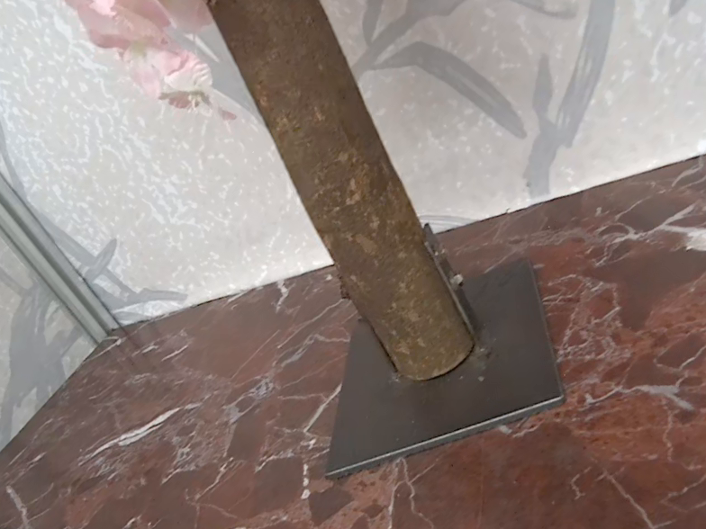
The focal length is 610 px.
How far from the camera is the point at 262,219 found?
0.649 metres

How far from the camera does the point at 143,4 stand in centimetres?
25.9

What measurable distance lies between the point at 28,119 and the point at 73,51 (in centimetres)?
11.0

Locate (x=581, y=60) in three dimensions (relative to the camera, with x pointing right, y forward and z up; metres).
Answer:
(0.176, 0.459, 0.145)

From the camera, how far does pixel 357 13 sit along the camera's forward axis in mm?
504

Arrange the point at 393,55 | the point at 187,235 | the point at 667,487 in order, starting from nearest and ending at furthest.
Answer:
the point at 667,487 < the point at 393,55 < the point at 187,235

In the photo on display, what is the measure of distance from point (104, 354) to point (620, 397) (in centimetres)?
60.0

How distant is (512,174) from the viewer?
52.5 cm

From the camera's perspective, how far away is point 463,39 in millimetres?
483

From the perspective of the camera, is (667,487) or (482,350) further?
(482,350)

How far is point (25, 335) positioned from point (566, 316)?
0.655 metres

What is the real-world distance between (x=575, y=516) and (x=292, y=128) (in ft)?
0.707

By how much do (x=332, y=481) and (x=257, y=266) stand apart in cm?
36.6

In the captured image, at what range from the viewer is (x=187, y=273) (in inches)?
28.69

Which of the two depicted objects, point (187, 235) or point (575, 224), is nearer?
point (575, 224)

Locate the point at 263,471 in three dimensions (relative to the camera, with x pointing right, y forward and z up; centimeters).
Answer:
(-5.6, 38.9, -12.4)

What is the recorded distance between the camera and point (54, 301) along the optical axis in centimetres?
79.0

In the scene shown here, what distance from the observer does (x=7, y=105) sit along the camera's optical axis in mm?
684

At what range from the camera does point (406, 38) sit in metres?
0.499

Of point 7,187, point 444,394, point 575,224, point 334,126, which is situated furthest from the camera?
point 7,187

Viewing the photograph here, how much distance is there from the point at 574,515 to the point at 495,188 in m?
0.328

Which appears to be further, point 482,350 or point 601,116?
point 601,116

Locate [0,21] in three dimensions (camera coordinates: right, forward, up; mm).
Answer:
(-342, 630, 221)
